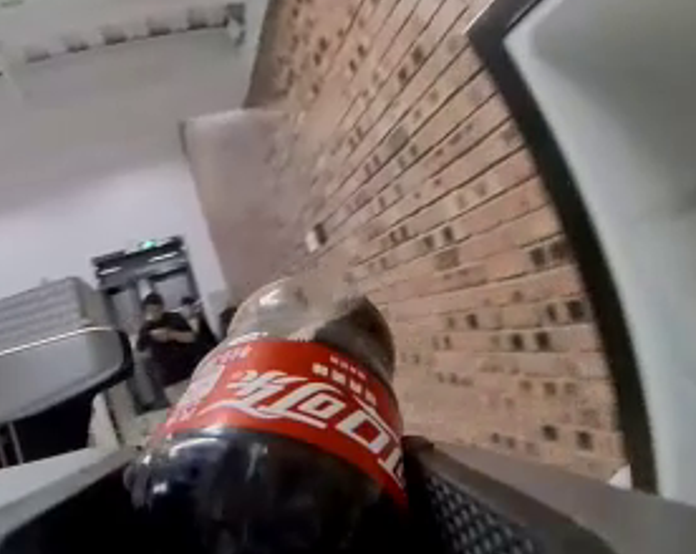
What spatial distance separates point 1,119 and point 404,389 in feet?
8.38

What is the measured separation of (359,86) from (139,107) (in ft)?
5.07

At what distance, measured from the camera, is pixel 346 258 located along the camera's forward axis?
1661 mm

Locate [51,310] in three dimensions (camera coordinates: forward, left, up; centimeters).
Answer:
(221.4, 210.4, -28.4)

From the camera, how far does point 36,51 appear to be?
149.5 centimetres

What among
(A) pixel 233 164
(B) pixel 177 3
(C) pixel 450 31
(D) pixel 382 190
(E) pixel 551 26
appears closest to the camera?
(E) pixel 551 26

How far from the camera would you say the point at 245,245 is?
3.73 m

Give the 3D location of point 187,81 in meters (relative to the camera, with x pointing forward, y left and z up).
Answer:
(1.913, 0.907, 1.152)

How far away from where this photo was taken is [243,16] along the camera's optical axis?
1835mm

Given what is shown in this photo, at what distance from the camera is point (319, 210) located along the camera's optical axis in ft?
5.84

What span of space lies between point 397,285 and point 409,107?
0.61 meters

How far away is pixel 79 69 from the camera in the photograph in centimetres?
166.0

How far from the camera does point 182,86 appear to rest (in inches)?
75.95

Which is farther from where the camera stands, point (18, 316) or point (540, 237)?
point (18, 316)

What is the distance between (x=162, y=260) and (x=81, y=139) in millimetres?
4509

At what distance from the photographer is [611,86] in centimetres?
19.4

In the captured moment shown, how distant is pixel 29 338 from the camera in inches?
83.81

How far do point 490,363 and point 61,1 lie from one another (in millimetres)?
2402

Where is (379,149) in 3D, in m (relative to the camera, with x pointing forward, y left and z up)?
(1.181, -0.108, 0.403)

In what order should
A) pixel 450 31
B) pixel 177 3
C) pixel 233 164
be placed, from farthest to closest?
pixel 233 164 > pixel 177 3 > pixel 450 31

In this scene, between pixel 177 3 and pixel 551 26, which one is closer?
pixel 551 26

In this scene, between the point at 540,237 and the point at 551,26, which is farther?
the point at 540,237

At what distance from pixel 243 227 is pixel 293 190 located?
170.1 centimetres
